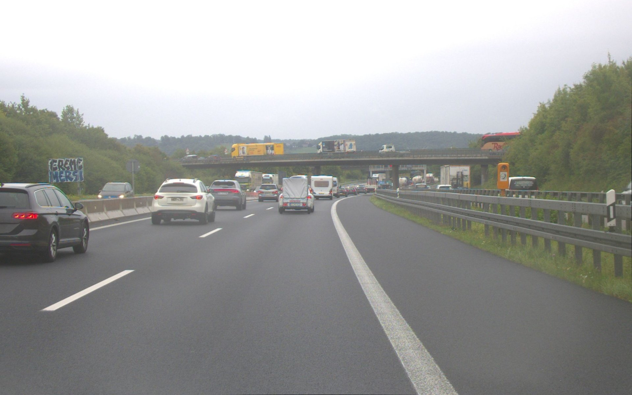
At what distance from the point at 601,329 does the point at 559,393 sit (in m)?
3.92

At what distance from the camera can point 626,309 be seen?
13729 mm

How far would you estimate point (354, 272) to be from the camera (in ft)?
62.3

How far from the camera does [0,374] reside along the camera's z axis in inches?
351

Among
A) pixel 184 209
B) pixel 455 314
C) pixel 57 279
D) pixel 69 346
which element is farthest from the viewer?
pixel 184 209

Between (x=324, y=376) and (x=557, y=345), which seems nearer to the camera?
(x=324, y=376)

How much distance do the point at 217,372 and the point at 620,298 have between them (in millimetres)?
7881

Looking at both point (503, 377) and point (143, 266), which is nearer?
point (503, 377)

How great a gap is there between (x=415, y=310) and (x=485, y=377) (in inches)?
191

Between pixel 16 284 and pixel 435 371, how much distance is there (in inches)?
358

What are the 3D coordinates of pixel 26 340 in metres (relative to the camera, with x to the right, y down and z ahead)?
(-2.73, 1.38, 10.69)

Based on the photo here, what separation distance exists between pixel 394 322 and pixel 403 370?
10.1 ft

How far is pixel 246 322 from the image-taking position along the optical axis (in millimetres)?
12265

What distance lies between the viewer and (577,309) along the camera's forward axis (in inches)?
529

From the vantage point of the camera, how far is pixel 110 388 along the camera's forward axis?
8.31 metres

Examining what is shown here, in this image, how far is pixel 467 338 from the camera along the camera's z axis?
439 inches

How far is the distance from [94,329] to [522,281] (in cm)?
825

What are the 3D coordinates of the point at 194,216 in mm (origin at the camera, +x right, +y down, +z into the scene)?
(-4139, 781, 39133)

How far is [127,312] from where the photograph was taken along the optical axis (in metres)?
13.2

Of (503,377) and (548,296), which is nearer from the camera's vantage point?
(503,377)

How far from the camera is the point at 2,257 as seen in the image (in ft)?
64.0

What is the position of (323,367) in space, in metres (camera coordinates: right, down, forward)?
(0.08, 1.42, 9.27)

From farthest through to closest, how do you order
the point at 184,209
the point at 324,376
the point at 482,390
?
the point at 184,209 → the point at 324,376 → the point at 482,390
